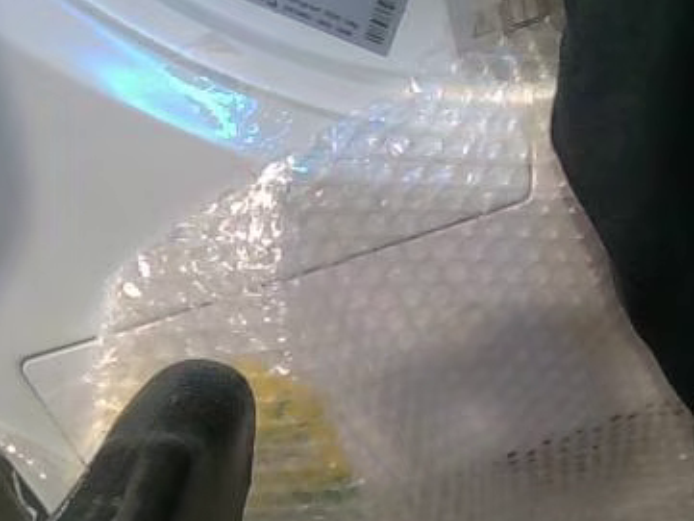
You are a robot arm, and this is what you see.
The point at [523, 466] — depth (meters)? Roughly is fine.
0.28
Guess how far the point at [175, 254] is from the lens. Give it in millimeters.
234
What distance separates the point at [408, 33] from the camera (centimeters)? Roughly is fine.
24
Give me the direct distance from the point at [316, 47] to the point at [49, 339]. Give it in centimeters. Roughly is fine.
12
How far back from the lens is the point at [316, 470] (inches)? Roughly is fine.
10
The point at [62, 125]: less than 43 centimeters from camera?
Yes
